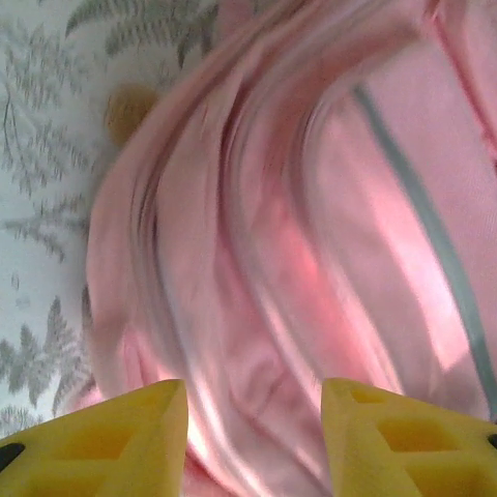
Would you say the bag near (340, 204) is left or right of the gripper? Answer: Right.
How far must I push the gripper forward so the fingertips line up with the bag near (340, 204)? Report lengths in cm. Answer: Around 10.7 cm to go.
